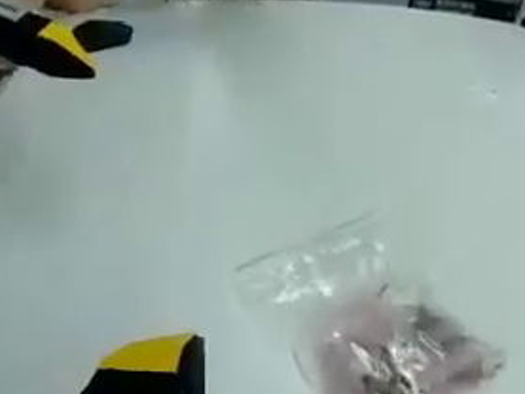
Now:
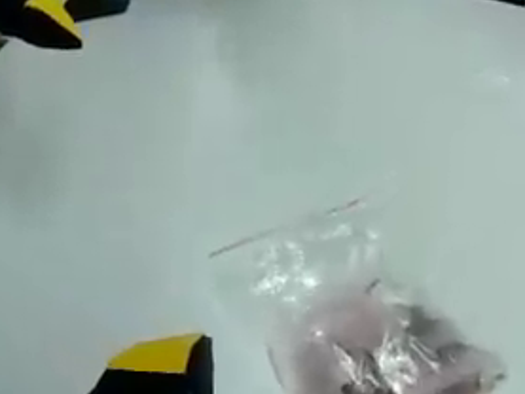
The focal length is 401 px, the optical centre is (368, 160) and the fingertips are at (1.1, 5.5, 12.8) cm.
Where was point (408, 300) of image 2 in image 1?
[414, 301]
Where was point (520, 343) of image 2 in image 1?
[517, 336]
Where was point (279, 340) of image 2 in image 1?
[302, 342]
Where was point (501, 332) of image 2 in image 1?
[503, 330]
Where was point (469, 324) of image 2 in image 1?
[469, 320]
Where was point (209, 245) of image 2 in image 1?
[226, 262]
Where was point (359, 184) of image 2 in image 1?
[360, 202]
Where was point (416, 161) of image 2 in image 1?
[414, 179]
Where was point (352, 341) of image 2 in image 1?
[368, 338]
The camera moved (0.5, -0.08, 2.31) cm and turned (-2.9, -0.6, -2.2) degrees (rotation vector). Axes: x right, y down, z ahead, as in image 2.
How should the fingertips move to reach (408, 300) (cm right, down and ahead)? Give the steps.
In image 1: (414, 301)
Lens distortion: too large to triangulate
Depth ≈ 18.4 cm
Right of the camera ≈ 1.9 cm
Down from the camera ≈ 6.8 cm
Offset = (right, down, depth) − fingertips = (1.9, 6.8, 18.4) − (1.1, 5.5, 12.8) = (0.8, 1.3, 5.6) cm
Between the fingers? no
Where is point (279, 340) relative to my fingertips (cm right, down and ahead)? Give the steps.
In image 1: (302, 342)
Lens distortion: large, but it mostly cancels out here
With the camera's turn undone = (302, 342) rotated by (2.9, 0.6, 2.2) degrees = (301, 315)
Disparity in y = 315 − 340 = -25 px
Pixels from centre = 315 − 160 = 155 px
Depth = (focal length × move down − pixels from centre × move ahead) ÷ disparity = (401 × (-0.08) − 155 × 2.31) ÷ (-25) = (-32.08 − 358.05) ÷ (-25) = -390.13 ÷ (-25) = 15.6 cm
Right of the camera ≈ -3.8 cm
Down from the camera ≈ 7.7 cm
Offset = (right, down, depth) − fingertips = (-3.8, 7.7, 15.6) − (1.1, 5.5, 12.8) = (-4.9, 2.2, 2.8) cm
Between the fingers? no
